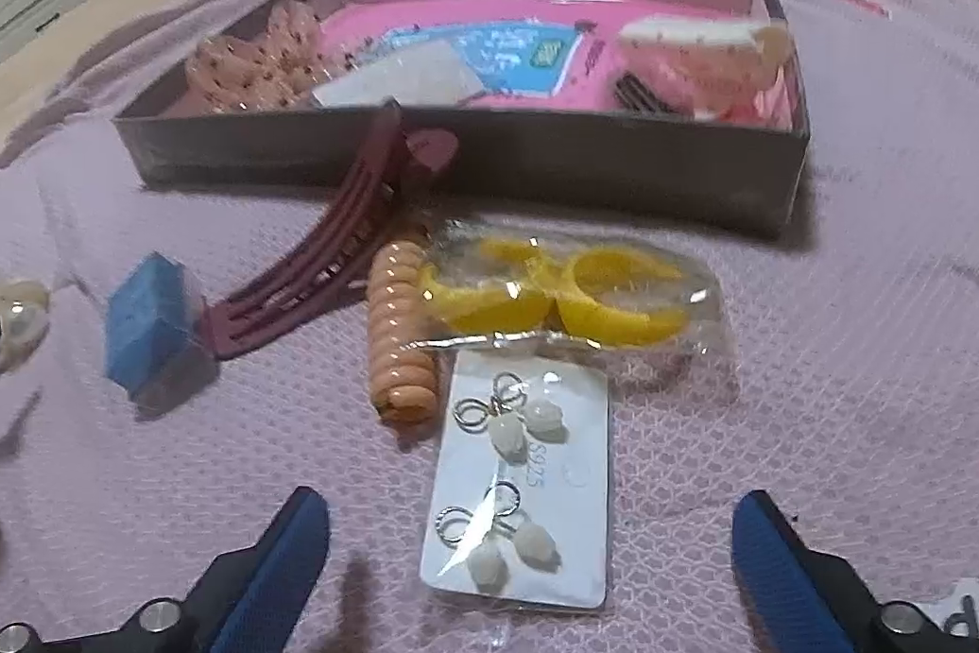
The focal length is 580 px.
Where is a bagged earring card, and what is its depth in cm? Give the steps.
Position in the image: (517, 524)
Edges: (437, 467), (609, 491)
Span in the image = √((609 - 437)² + (491 - 467)²) = 174 px
True span ≈ 4.0 cm
Depth = focal length · true span / span in the image = 580 · 4.0 / 174 = 13.3 cm
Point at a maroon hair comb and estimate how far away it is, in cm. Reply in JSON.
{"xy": [396, 165], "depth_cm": 16.1}
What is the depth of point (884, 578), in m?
0.110
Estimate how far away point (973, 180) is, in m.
0.189
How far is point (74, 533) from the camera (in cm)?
13.1
